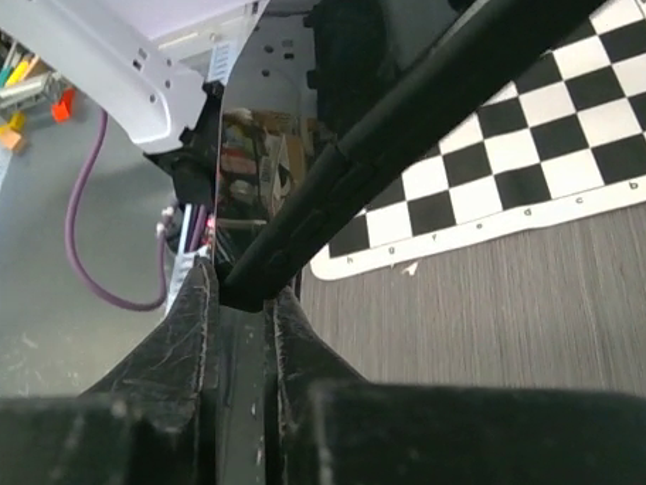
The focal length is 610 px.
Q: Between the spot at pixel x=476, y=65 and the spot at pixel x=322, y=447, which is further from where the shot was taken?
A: The spot at pixel x=476, y=65
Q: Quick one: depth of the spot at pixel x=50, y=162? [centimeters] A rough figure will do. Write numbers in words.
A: Eighty centimetres
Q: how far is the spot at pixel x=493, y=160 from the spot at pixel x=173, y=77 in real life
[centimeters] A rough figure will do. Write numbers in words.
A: Twenty-seven centimetres
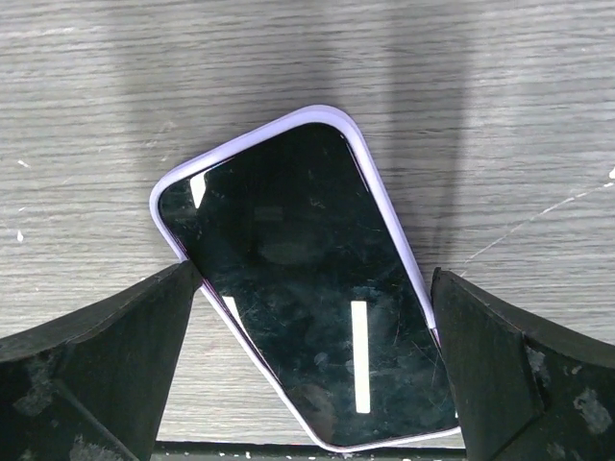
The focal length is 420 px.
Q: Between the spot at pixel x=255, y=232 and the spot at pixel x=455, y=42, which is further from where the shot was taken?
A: The spot at pixel x=255, y=232
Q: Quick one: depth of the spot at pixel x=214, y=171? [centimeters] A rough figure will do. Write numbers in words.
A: Thirteen centimetres
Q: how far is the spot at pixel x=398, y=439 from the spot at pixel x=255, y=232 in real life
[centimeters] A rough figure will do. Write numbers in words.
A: Twelve centimetres
